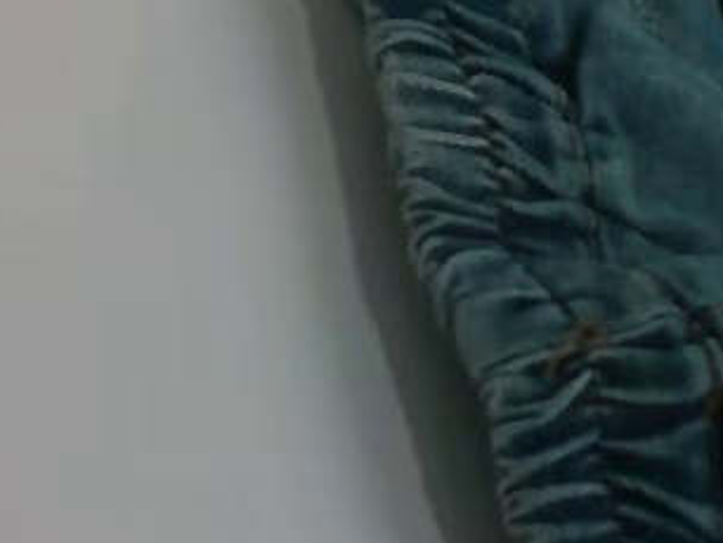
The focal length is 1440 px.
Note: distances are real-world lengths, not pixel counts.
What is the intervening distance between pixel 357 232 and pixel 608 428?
6.5 centimetres

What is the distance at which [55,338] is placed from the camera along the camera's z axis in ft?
0.773

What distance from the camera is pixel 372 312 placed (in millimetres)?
276

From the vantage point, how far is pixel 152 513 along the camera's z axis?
230mm

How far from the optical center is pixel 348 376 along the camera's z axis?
26.5cm

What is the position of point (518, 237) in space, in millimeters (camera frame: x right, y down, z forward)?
(31, -7, 280)

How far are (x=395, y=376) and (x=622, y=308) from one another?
4.5 cm

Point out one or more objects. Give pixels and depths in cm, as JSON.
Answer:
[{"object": "gathered waistband", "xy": [532, 329], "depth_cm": 25.7}]

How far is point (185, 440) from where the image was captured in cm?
24.0

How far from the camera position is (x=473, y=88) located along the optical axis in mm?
295

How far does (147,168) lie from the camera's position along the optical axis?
26.2cm

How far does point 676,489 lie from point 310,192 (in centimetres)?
9.0

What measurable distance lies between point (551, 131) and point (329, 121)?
0.047 metres

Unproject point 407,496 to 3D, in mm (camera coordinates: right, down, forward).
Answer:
(8, 41, 259)

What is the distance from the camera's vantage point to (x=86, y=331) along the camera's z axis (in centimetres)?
23.9
